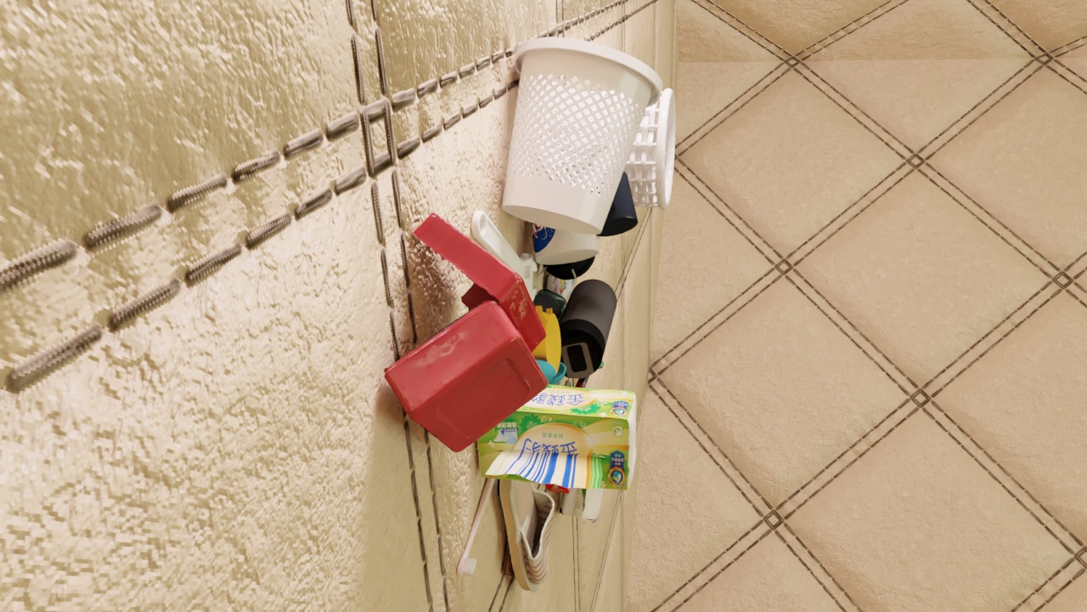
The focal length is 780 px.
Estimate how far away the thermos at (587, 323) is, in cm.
123.9
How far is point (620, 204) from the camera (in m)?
1.109
